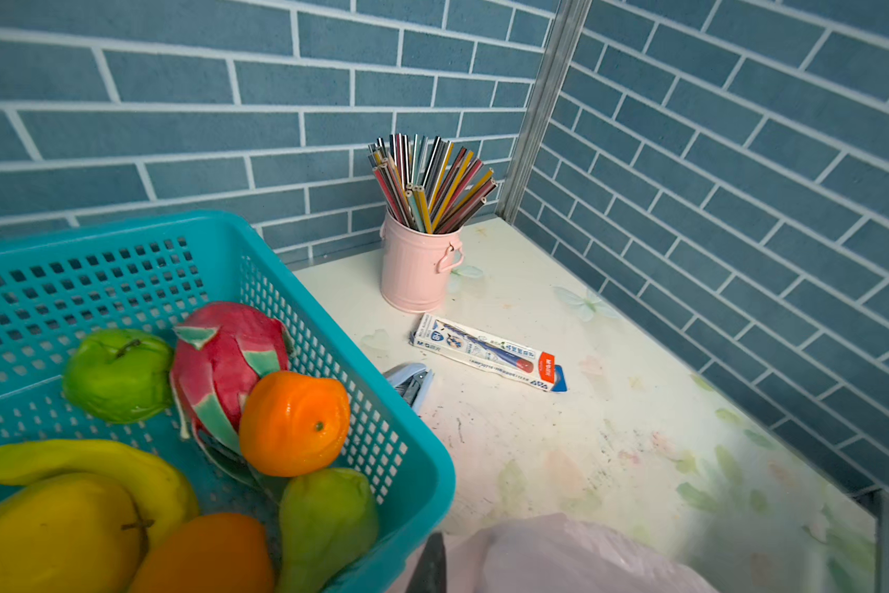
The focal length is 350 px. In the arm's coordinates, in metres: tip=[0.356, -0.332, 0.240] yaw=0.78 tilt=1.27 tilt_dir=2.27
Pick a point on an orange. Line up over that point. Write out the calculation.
Orange: at (202, 583)
Spot straight below the gripper: below the image
Gap right in the image ≈ -0.116 m
Gap up in the image ≈ 0.025 m
Image right, in the arm's axes = (cos(yaw), sin(yaw)) = (cos(0.78), sin(0.78)) = (0.711, 0.703)
Image up, in the arm's axes = (-sin(yaw), cos(yaw)) = (-0.703, 0.711)
Move = gap right * image right + gap up * image up = -0.116 * (0.711, 0.703) + 0.025 * (-0.703, 0.711) = (-0.100, -0.064) m
Target = tip + move = (0.356, -0.332) + (-0.100, -0.064) = (0.256, -0.396) m
Distance to move = sqrt((-0.100)^2 + (-0.064)^2) = 0.119 m
Lined up before moving (within 0.02 m)? 0.119 >= 0.02, so no
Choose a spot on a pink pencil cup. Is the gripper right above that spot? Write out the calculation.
Pink pencil cup: at (421, 258)
Spot straight below the gripper: below the image
Gap right in the image ≈ -0.020 m
Gap up in the image ≈ 0.331 m
Image right, in the arm's axes = (cos(yaw), sin(yaw)) = (cos(0.78), sin(0.78)) = (0.711, 0.703)
Image up, in the arm's axes = (-sin(yaw), cos(yaw)) = (-0.703, 0.711)
Move = gap right * image right + gap up * image up = -0.020 * (0.711, 0.703) + 0.331 * (-0.703, 0.711) = (-0.247, 0.221) m
Target = tip + move = (0.356, -0.332) + (-0.247, 0.221) = (0.109, -0.111) m
Distance to move = sqrt((-0.247)^2 + 0.221^2) = 0.331 m
Lined up (within 0.02 m)? 0.331 >= 0.02, so no
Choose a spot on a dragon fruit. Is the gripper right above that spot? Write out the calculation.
Dragon fruit: at (233, 345)
Spot straight below the gripper: below the image
Gap right in the image ≈ -0.151 m
Gap up in the image ≈ 0.163 m
Image right, in the arm's axes = (cos(yaw), sin(yaw)) = (cos(0.78), sin(0.78)) = (0.711, 0.703)
Image up, in the arm's axes = (-sin(yaw), cos(yaw)) = (-0.703, 0.711)
Move = gap right * image right + gap up * image up = -0.151 * (0.711, 0.703) + 0.163 * (-0.703, 0.711) = (-0.222, 0.010) m
Target = tip + move = (0.356, -0.332) + (-0.222, 0.010) = (0.134, -0.322) m
Distance to move = sqrt((-0.222)^2 + 0.010^2) = 0.222 m
Lined up (within 0.02 m)? 0.222 >= 0.02, so no
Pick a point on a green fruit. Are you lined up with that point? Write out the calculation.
Green fruit: at (114, 382)
Spot straight below the gripper: below the image
Gap right in the image ≈ -0.229 m
Gap up in the image ≈ 0.139 m
Image right, in the arm's axes = (cos(yaw), sin(yaw)) = (cos(0.78), sin(0.78)) = (0.711, 0.703)
Image up, in the arm's axes = (-sin(yaw), cos(yaw)) = (-0.703, 0.711)
Move = gap right * image right + gap up * image up = -0.229 * (0.711, 0.703) + 0.139 * (-0.703, 0.711) = (-0.261, -0.062) m
Target = tip + move = (0.356, -0.332) + (-0.261, -0.062) = (0.095, -0.394) m
Distance to move = sqrt((-0.261)^2 + (-0.062)^2) = 0.268 m
Lined up (within 0.02 m)? 0.268 >= 0.02, so no
